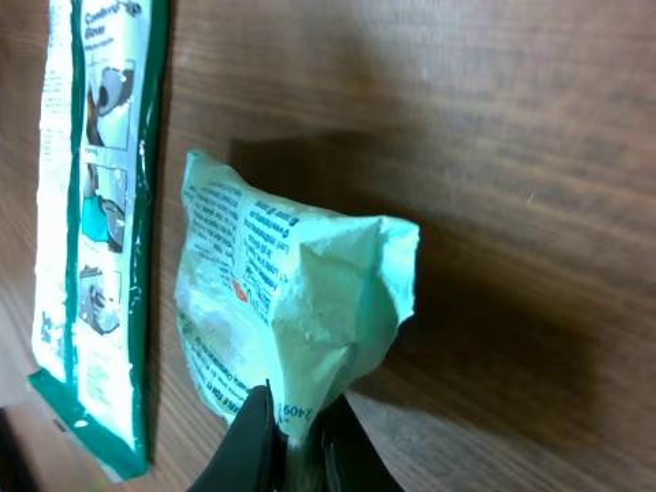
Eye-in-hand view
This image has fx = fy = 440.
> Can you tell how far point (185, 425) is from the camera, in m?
0.198 m.
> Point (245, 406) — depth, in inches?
3.1 in.
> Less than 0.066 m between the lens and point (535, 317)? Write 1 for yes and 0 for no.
0
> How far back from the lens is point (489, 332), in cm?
10.7 cm.
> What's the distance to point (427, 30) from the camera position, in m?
0.113 m.
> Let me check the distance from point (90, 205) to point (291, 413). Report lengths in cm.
18.4 cm.
